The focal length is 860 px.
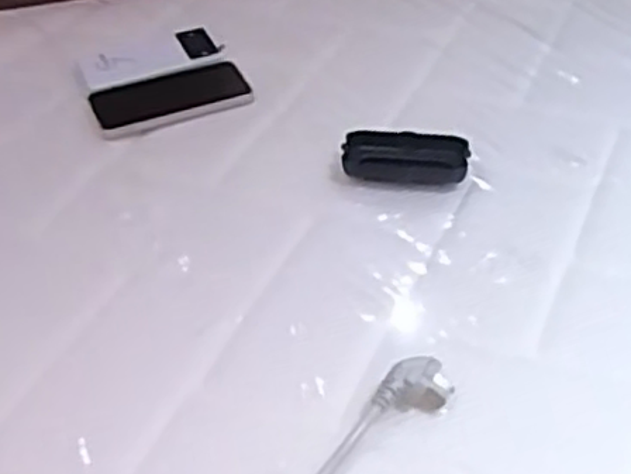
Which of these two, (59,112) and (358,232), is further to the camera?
(59,112)

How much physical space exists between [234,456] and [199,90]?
17.71 inches

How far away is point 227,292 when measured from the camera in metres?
0.70

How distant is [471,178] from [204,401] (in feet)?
1.01

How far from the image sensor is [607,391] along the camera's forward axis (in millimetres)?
601

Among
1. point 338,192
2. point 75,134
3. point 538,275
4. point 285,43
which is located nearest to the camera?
point 538,275

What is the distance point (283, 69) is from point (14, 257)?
372mm

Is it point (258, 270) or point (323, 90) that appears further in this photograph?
point (323, 90)

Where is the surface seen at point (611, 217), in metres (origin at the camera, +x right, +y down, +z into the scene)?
(0.258, -0.017, 0.730)

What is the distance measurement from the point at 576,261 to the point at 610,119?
21.2 cm

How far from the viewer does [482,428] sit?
0.58 metres

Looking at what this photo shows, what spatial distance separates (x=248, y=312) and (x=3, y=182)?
305 mm

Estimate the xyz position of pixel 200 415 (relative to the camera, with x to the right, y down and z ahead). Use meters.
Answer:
(-0.079, 0.125, 0.609)

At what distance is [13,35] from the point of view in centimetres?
104.4

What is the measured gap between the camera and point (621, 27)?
0.97 metres

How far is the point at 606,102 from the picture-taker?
860 millimetres

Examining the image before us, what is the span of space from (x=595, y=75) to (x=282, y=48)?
0.36 m

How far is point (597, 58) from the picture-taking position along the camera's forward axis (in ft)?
3.04

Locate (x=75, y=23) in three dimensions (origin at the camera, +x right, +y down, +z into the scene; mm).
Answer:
(-292, -261, 1088)

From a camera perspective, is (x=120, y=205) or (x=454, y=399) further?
(x=120, y=205)

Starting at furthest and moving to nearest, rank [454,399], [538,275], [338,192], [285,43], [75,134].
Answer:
[285,43], [75,134], [338,192], [538,275], [454,399]

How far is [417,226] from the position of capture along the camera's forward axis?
0.73m

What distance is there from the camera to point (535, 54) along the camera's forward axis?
949 millimetres
